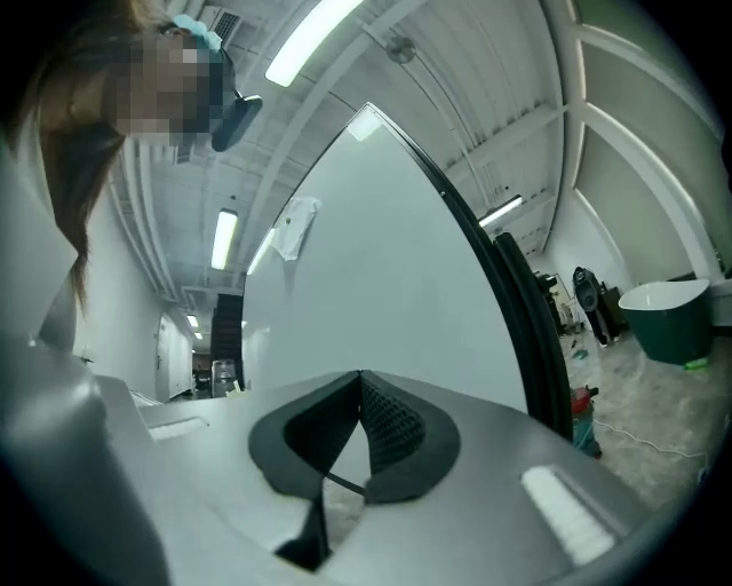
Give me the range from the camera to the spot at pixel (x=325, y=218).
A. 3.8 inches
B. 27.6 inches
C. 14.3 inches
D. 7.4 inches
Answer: C.
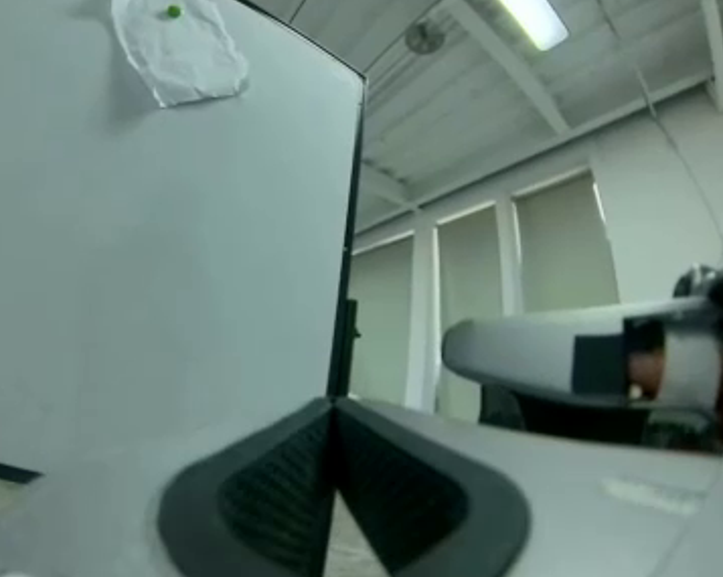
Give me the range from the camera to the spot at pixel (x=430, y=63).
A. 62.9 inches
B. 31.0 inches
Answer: A.
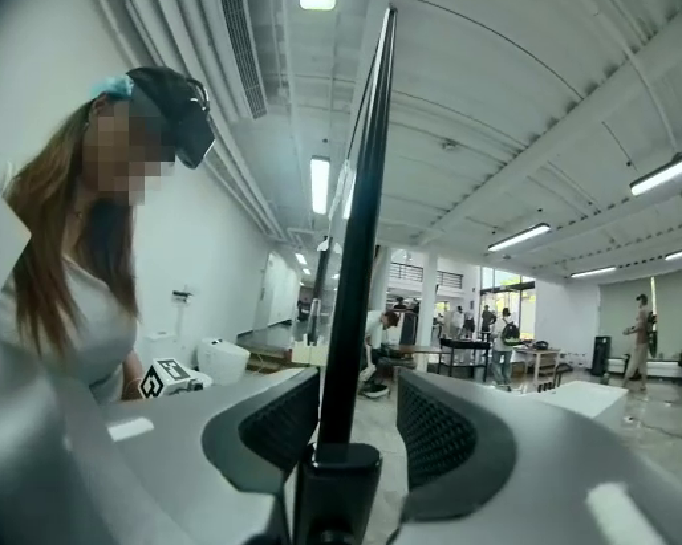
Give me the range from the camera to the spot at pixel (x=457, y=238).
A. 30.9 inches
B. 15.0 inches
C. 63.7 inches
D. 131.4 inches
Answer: D.
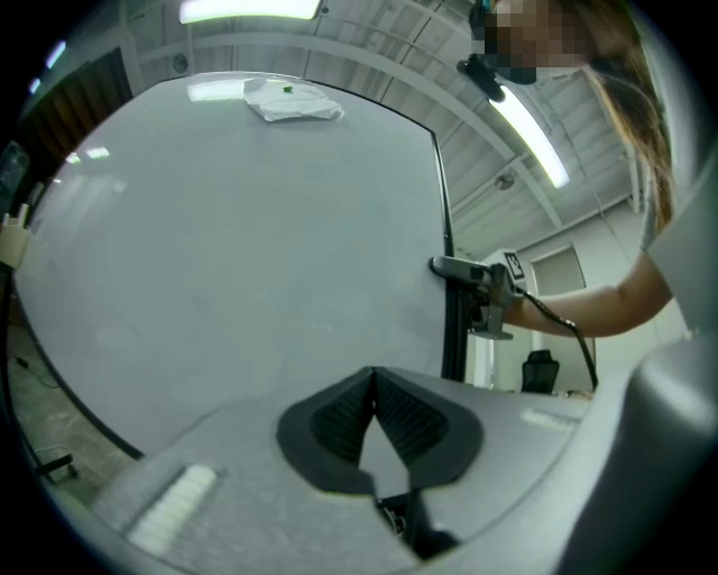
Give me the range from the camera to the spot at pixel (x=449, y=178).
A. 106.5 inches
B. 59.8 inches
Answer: B.
